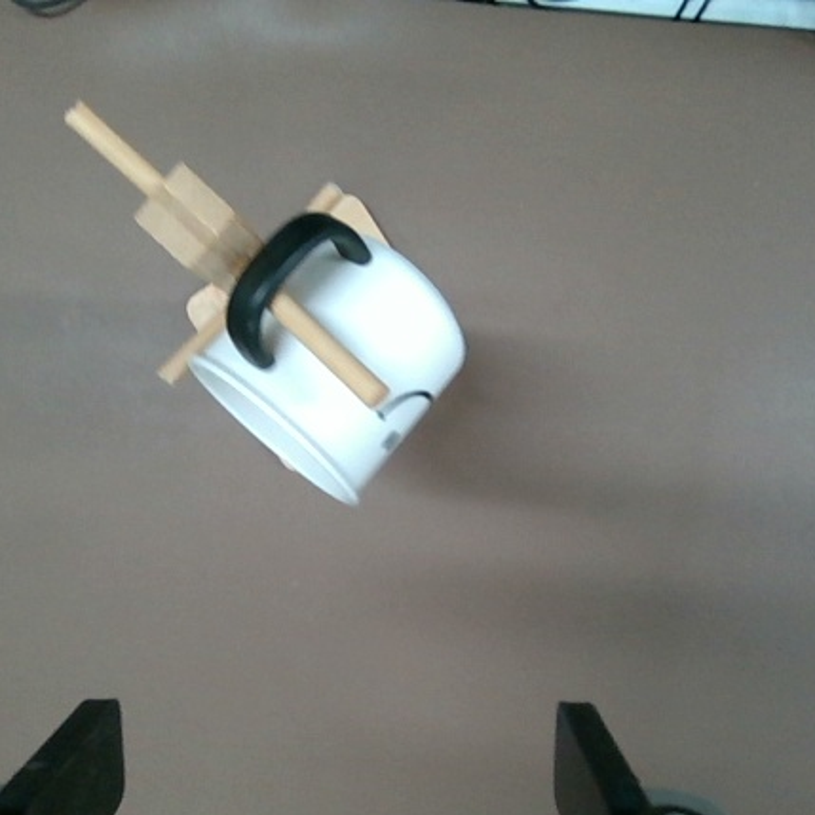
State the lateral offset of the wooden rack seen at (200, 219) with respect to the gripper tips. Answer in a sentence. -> My estimate is 5.2 centimeters to the left.
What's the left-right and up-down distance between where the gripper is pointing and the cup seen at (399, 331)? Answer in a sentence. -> I'd say 1.6 centimeters to the right and 10.4 centimeters up.
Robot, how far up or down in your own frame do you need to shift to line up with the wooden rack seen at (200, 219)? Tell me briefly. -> 13.6 centimeters up relative to the gripper axis.
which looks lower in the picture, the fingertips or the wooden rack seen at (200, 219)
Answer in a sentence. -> In the picture, the fingertips appear lower than the wooden rack seen at (200, 219).
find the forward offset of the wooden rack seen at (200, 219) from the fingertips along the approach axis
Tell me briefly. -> 9.2 centimeters more.
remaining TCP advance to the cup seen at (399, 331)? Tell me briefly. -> Estimated 14.7 centimeters.
